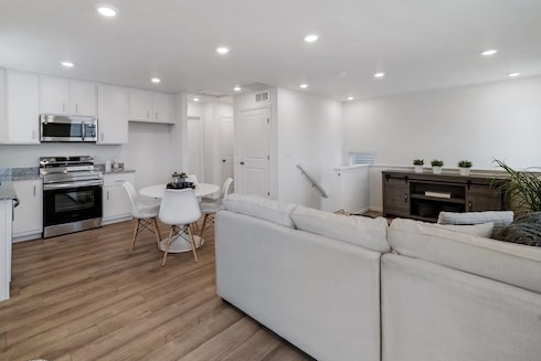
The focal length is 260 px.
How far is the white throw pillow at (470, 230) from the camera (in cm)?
146.4
